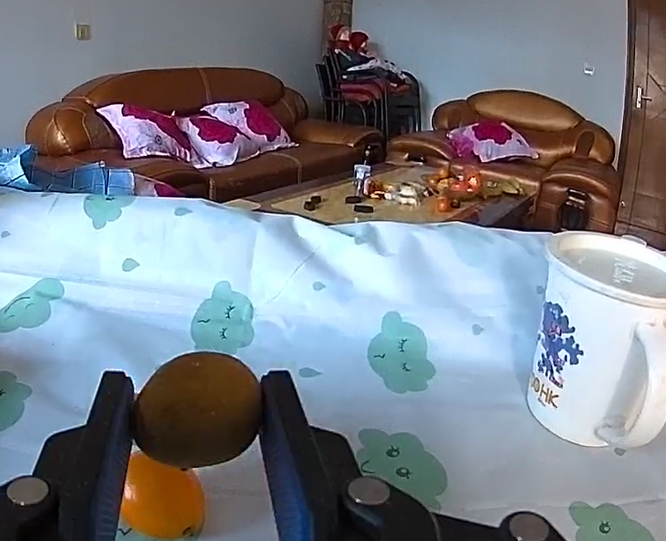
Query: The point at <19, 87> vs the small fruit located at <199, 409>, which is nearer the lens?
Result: the small fruit located at <199, 409>
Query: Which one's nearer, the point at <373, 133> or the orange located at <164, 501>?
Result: the orange located at <164, 501>
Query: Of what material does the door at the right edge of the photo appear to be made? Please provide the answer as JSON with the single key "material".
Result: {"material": "wood"}
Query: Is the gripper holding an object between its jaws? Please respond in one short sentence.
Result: Yes, the gripper is holding an object between its jaws.
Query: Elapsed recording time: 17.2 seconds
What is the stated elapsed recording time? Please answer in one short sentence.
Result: The elapsed recording time is 17.2 seconds.
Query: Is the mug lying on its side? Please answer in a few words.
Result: No, it is not.
